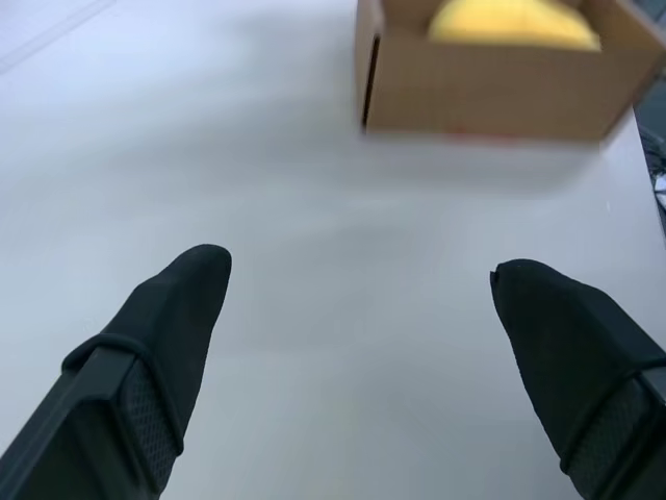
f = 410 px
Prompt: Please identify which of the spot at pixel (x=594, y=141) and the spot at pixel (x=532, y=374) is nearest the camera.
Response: spot at pixel (x=532, y=374)

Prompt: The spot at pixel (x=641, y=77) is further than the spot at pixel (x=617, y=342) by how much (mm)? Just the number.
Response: 158

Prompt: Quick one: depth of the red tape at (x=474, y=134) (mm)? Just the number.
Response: 243

